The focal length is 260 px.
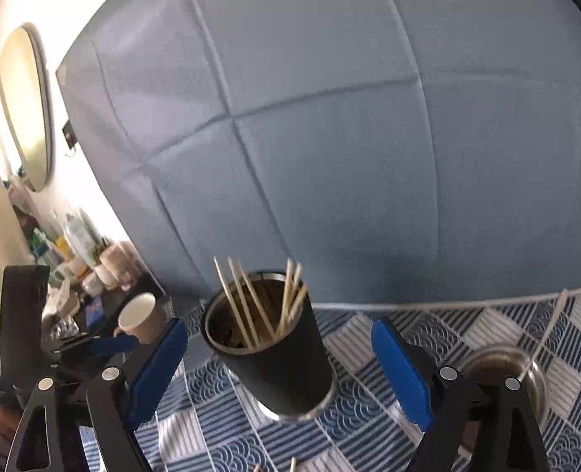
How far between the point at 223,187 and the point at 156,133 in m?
0.134

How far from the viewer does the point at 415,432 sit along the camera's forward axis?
0.202 metres

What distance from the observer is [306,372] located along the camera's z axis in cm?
22.4

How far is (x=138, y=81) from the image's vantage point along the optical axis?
0.896 feet

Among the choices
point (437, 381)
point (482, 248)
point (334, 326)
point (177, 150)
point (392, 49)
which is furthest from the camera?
point (334, 326)

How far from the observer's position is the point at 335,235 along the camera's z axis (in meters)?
0.323

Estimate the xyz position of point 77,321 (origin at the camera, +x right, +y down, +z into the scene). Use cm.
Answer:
(-52.7, 20.5, 45.2)

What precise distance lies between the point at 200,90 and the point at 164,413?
1.526ft

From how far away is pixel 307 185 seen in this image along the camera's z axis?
0.295m

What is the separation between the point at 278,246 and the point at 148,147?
25.1cm

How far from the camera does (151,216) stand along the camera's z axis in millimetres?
428

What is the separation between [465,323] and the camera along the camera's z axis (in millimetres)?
289

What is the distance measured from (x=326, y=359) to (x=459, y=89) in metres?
0.311

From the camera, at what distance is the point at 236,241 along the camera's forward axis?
388mm

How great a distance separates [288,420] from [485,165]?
1.220 ft

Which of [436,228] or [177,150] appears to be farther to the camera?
[177,150]

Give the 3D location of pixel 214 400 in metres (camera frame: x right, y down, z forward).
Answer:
(-0.109, 0.240, 0.311)

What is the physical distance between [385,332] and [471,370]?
0.237 metres

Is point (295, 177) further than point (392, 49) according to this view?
Yes

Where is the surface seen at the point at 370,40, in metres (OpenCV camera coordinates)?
(0.077, -0.183, 0.181)

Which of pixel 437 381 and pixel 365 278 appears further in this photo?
pixel 365 278

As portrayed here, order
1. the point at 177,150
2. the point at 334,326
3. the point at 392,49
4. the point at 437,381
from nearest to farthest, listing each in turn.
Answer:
the point at 437,381 → the point at 392,49 → the point at 177,150 → the point at 334,326

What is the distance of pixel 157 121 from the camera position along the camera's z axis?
30.3 centimetres
